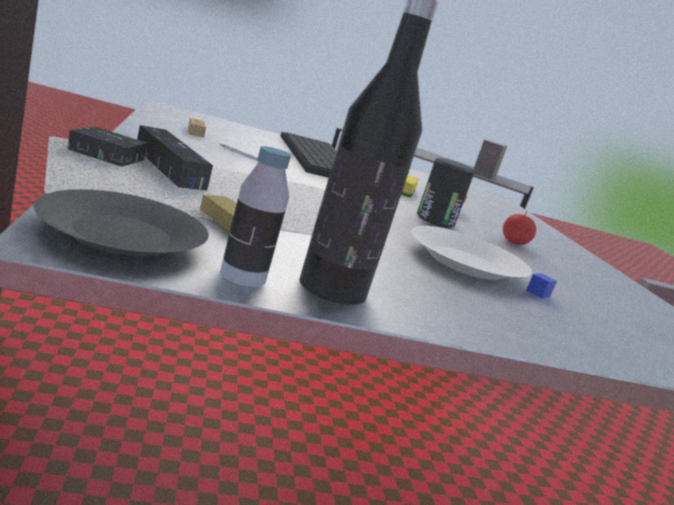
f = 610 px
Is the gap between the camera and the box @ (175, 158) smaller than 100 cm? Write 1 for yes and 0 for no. 1
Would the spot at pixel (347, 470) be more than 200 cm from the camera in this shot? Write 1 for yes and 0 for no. 0
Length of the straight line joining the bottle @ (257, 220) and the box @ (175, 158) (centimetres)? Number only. 32.9
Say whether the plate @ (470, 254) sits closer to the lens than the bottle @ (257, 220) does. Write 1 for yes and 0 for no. 0
